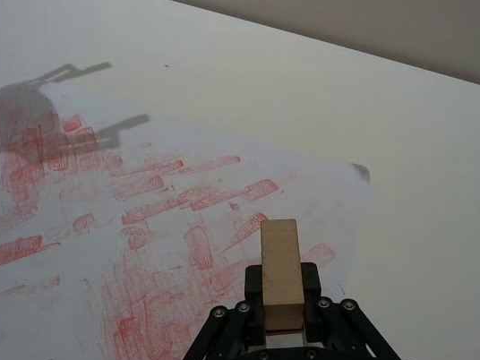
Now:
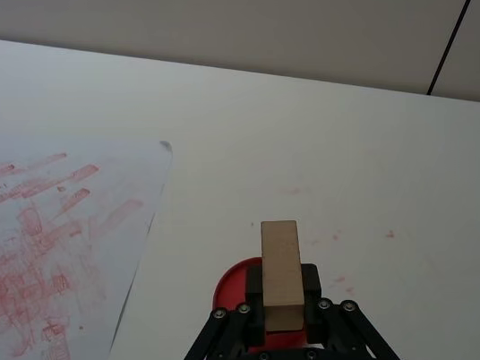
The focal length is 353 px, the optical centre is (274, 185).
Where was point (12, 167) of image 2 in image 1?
[180, 163]
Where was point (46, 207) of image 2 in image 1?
[217, 230]
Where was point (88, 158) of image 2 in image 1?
[266, 168]
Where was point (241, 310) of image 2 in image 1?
on the gripper
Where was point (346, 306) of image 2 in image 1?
on the gripper
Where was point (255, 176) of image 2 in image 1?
out of view
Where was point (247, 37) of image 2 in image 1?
[465, 32]
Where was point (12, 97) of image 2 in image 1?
[183, 70]
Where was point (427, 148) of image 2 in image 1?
out of view
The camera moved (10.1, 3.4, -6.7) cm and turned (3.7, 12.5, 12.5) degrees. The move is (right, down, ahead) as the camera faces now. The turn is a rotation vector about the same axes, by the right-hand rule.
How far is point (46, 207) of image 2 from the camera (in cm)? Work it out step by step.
In image 1: (217, 230)
Lens distortion: small
Without the rotation = (217, 230) rotated by (-3.7, -12.5, -12.5) degrees = (148, 278)
Disparity in x = 148 - 46 = 102 px
Pixels from centre = 148 - 274 = -126 px
Depth = (focal length * move right - pixels from centre * move ahead) / disparity = (353 * 10.1 - (-126) * (-6.7)) / 102 = (3565.3 - 844.2) / 102 = 2721.1 / 102 = 26.7 cm
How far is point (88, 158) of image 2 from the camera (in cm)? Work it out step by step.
In image 1: (266, 168)
Lens distortion: small
Without the rotation = (266, 168) rotated by (-3.7, -12.5, -12.5) degrees = (187, 201)
Disparity in x = 187 - 88 = 99 px
Pixels from centre = 187 - 274 = -87 px
Depth = (focal length * move right - pixels from centre * move ahead) / disparity = (353 * 10.1 - (-87) * (-6.7)) / 99 = (3565.3 - 582.9) / 99 = 2982.4 / 99 = 30.1 cm
